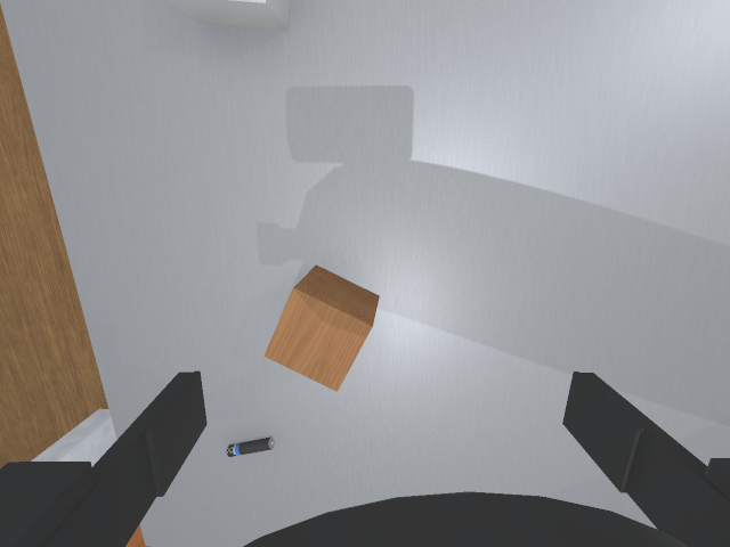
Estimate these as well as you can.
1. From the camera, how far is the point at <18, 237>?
1372mm
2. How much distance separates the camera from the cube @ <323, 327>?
213mm
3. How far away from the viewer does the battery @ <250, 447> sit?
307mm
